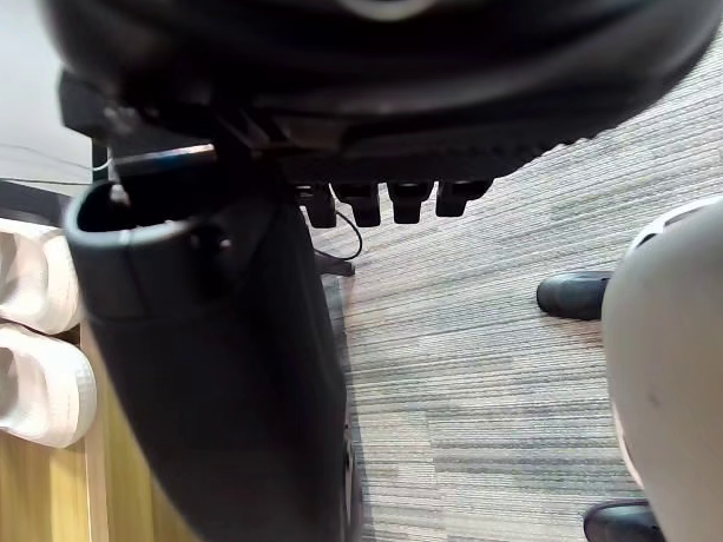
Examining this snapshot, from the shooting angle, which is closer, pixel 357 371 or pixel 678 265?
pixel 678 265

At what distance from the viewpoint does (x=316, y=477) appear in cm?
6.6

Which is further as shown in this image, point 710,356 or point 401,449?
point 401,449

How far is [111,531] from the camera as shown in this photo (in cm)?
30.3

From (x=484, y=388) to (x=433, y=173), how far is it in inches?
22.58

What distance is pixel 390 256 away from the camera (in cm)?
68.2

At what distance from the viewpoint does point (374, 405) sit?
0.67 metres

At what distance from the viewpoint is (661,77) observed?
47 millimetres

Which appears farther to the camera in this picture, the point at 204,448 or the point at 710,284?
the point at 710,284

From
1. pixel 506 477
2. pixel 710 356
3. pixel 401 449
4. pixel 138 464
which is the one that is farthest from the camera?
pixel 401 449

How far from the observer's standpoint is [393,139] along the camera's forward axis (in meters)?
0.06

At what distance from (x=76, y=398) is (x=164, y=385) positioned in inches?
11.99

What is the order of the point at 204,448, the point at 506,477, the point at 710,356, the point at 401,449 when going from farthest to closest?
the point at 401,449, the point at 506,477, the point at 710,356, the point at 204,448

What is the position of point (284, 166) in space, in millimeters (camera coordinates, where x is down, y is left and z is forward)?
(-19, 14, 64)

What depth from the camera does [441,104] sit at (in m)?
0.05

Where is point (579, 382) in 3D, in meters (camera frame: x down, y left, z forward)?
(0.161, -0.315, 0.505)

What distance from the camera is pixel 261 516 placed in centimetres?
6.2

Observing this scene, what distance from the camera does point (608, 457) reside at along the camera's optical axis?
48.0 cm

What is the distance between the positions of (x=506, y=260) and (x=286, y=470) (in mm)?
569

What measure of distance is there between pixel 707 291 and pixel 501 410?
46.0 cm

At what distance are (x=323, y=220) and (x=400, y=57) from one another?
0.07 m

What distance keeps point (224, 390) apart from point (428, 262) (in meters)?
0.61

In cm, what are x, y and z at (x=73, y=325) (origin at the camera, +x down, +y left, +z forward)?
(4.6, 23.8, 29.8)
